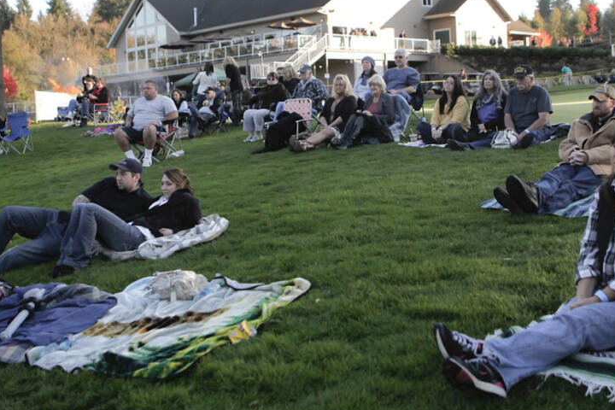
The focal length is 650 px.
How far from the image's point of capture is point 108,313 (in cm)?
471

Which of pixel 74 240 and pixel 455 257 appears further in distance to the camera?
pixel 74 240

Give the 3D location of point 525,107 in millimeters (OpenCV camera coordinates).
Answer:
(3284, -1467, 9496)

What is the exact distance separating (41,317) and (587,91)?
22186mm

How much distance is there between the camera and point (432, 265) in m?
4.65

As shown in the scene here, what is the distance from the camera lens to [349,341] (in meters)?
3.71

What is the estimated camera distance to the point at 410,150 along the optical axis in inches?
399

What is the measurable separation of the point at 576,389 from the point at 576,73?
37.6 meters

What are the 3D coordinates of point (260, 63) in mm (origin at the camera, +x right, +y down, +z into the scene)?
(-2360, -7254, 33570)

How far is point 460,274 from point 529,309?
785 mm

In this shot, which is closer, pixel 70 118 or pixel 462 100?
pixel 462 100

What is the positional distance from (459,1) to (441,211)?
3710cm

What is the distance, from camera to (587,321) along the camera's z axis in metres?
2.95

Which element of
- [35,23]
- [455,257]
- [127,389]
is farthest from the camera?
[35,23]

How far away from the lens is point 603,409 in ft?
8.77

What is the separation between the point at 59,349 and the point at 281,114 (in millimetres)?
8640

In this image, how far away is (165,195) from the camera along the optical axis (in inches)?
265

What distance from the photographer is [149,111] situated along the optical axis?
12008 millimetres

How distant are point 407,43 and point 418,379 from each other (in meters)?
36.9

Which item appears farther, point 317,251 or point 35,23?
point 35,23

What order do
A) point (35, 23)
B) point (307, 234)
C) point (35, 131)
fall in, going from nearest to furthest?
point (307, 234) < point (35, 131) < point (35, 23)

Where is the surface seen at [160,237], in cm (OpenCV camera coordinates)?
(-137, 29, 641)

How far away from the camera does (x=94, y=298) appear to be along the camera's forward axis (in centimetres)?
496
